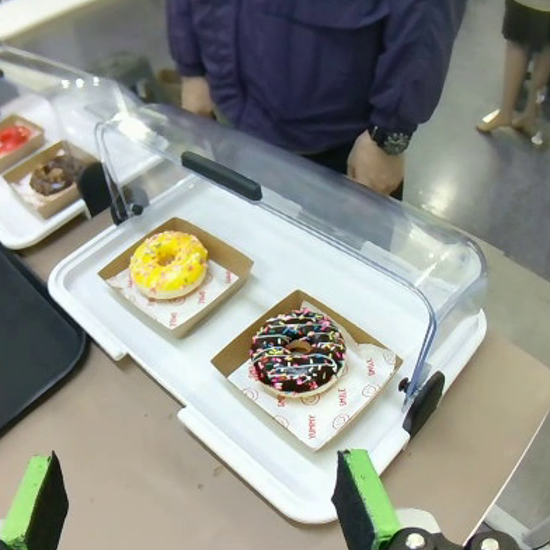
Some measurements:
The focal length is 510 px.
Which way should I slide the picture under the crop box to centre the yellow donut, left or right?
right
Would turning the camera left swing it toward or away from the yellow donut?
toward
